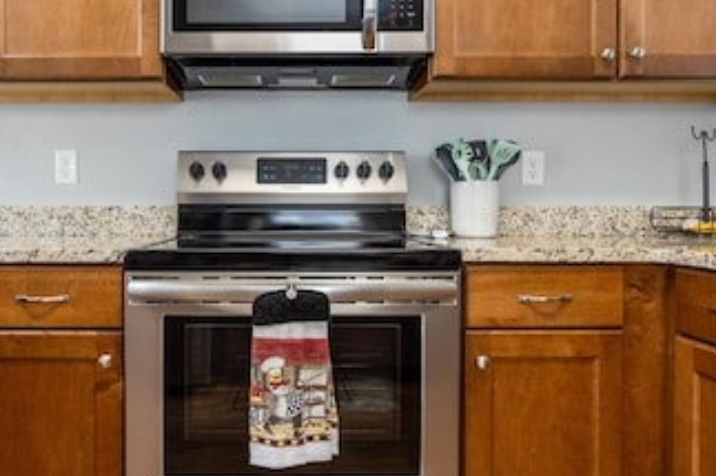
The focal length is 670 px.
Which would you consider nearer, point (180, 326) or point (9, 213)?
point (180, 326)

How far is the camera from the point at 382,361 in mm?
1608

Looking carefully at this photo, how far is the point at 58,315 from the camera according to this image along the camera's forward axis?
1.53 meters

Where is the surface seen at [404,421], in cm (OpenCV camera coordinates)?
(10, 44, 161)

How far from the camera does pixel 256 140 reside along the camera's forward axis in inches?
85.0

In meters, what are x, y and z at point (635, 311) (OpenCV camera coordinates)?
(0.66, 0.17, 1.70)

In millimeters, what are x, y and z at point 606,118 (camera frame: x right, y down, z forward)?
(808, -398, 2288)

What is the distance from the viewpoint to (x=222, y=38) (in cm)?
177

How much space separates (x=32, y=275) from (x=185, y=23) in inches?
30.7

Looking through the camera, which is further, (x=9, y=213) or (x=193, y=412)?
(x=9, y=213)

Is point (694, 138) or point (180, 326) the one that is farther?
point (694, 138)

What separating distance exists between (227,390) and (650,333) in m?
1.03

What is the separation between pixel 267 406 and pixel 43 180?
3.81 ft

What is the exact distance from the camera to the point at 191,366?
1549 mm

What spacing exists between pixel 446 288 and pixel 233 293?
0.50m

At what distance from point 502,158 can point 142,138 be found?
3.77 feet

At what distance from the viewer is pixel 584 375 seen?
1.69 m

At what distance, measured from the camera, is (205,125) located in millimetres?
2140

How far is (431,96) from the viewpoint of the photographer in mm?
2148

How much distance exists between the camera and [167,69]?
1848mm

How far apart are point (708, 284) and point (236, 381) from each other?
1075 mm
